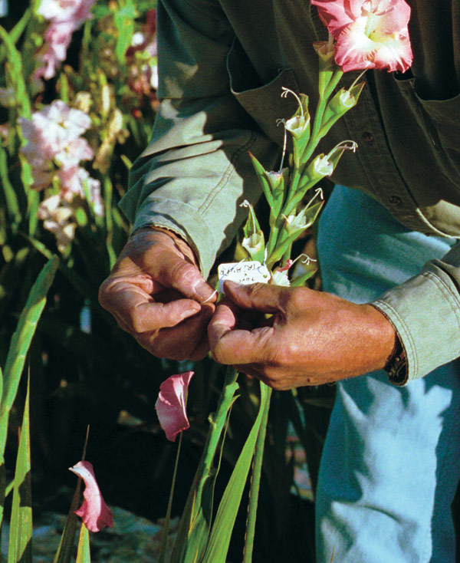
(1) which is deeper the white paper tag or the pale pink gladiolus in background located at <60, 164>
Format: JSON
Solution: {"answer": "pale pink gladiolus in background"}
